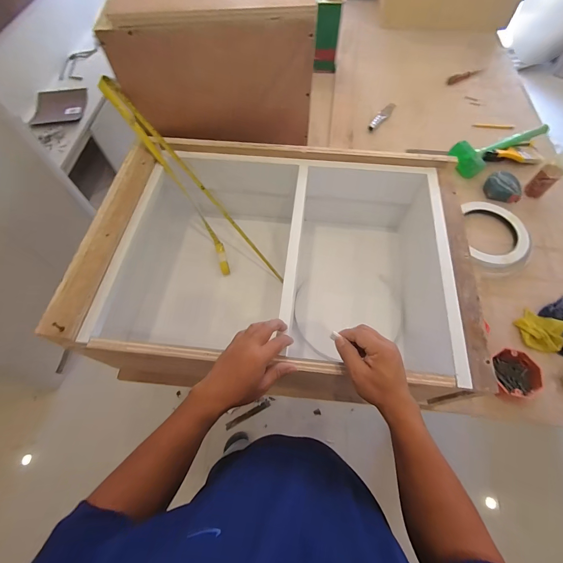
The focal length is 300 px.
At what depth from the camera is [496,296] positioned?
75.8cm

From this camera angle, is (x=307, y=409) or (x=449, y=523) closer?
(x=449, y=523)

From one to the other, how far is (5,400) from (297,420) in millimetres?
1388

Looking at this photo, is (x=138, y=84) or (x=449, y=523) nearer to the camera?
(x=449, y=523)

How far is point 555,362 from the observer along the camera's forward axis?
2.204 ft

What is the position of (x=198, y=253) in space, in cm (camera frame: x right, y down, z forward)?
(-21.8, -7.4, 78.2)

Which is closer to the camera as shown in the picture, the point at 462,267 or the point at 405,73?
the point at 462,267

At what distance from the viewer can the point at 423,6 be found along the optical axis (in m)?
1.32

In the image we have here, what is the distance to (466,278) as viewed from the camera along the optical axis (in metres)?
0.53

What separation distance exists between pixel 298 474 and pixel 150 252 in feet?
2.05

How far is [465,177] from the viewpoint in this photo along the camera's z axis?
0.92m

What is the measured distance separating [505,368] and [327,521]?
56.6 centimetres

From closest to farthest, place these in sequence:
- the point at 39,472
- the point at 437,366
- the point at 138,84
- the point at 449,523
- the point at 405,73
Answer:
the point at 449,523 → the point at 437,366 → the point at 138,84 → the point at 405,73 → the point at 39,472

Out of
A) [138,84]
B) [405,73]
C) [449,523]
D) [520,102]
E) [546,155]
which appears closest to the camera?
[449,523]

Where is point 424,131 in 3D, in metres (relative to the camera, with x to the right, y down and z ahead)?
(0.496, -0.523, 1.038)

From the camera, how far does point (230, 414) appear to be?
1345 mm

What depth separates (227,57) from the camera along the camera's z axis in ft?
1.93

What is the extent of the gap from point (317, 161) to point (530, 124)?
95.0 centimetres

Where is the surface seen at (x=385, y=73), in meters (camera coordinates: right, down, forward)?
(0.425, -0.856, 1.227)

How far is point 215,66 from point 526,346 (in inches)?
36.04

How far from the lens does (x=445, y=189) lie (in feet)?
2.08

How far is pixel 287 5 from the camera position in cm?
52.0

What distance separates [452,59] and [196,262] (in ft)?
4.55
